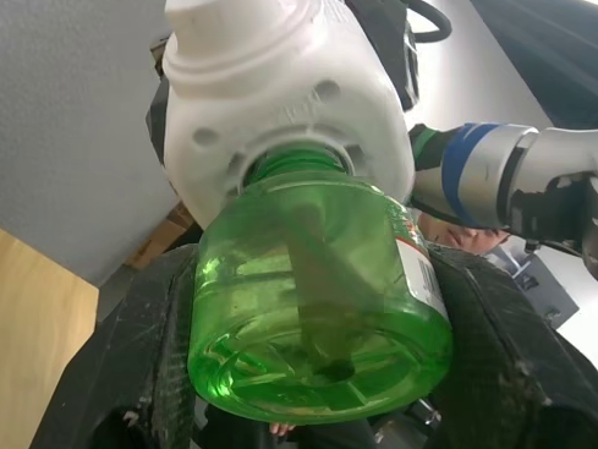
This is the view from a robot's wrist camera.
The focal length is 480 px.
Operator: please estimate depth for the surface at (185, 39)
[cm]
Robot: Around 9.0 cm
Operator: I need the depth offset of the surface at (333, 87) relative to the surface at (313, 306), please. [cm]
Robot: Around 2.4 cm
Operator: How far from the camera would you say the surface at (269, 9) is (cm)?
Robot: Around 8.8 cm
Operator: quick q: the surface at (290, 275) farther from cam than the surface at (535, 152)? Answer yes or no.
Robot: No
Operator: What's the distance from my viewpoint to the surface at (251, 404) (cm)?
Robot: Around 8.3 cm
